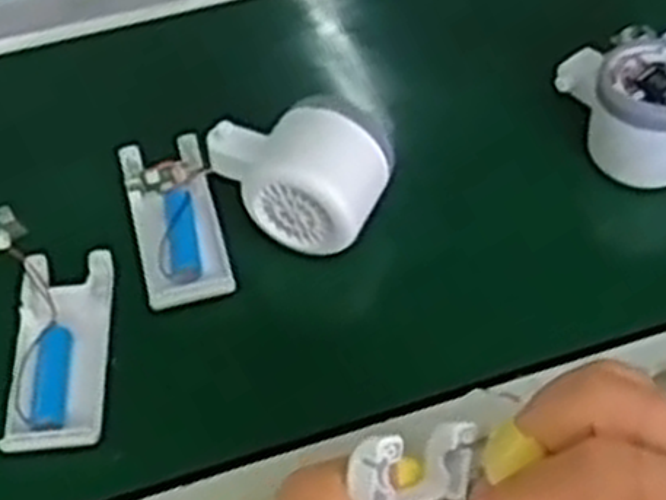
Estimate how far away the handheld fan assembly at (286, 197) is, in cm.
55.2
